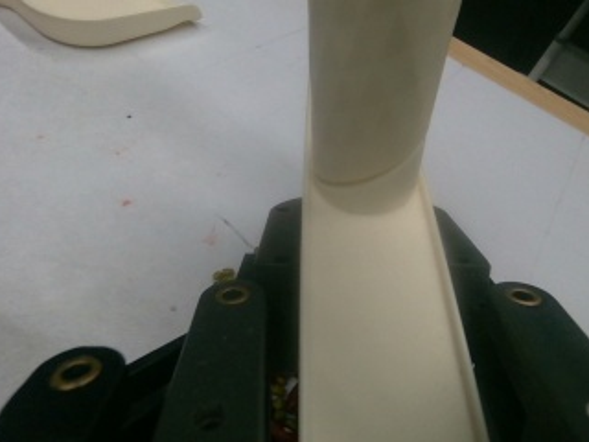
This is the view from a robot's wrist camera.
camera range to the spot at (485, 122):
0.30 meters.
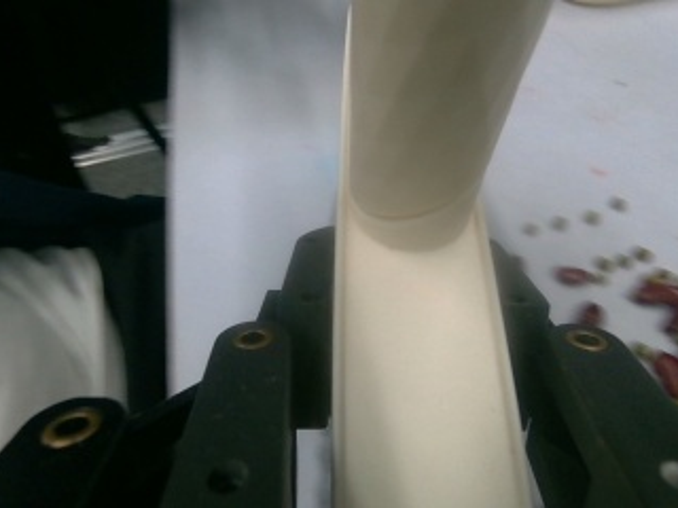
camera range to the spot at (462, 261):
0.09 meters.
